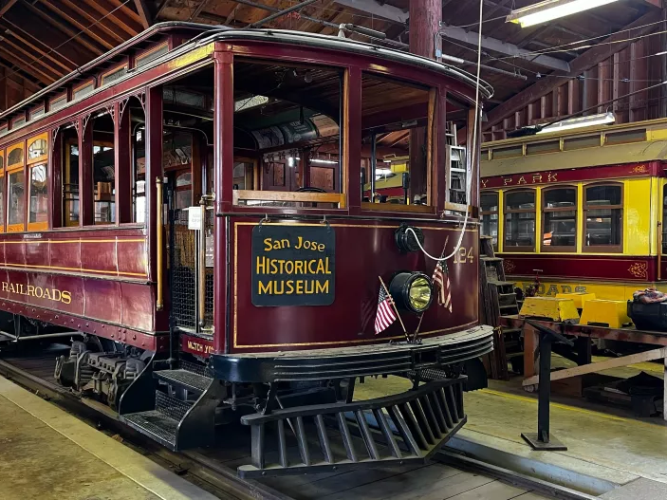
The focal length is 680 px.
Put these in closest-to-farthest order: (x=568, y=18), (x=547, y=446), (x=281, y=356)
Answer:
(x=281, y=356)
(x=547, y=446)
(x=568, y=18)

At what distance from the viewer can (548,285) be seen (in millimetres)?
10342

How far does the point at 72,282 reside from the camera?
6.57 meters

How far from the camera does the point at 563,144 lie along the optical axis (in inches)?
421

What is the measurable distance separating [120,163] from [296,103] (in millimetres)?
1557

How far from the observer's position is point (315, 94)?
5702 millimetres

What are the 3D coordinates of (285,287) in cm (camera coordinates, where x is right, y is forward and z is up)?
(-31, 437, -24)

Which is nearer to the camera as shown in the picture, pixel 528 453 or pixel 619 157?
pixel 528 453

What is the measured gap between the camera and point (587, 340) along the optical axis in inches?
306

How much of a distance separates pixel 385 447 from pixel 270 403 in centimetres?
106

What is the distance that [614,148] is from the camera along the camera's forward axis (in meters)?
9.78

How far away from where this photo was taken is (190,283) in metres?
5.10

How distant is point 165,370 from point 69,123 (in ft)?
8.79

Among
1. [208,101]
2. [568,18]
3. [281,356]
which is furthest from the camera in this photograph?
[568,18]

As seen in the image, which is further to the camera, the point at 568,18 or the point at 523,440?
the point at 568,18

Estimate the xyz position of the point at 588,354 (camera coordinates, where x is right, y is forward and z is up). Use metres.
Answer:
(3.04, 7.94, -1.25)

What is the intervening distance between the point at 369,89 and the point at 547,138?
261 inches

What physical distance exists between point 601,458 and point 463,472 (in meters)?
1.05

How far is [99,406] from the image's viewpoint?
21.7ft

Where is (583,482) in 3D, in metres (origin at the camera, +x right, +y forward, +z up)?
(1.71, 4.54, -1.58)

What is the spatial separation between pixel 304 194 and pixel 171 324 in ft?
5.37

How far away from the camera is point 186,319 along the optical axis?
5153 millimetres

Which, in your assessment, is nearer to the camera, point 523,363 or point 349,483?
point 349,483
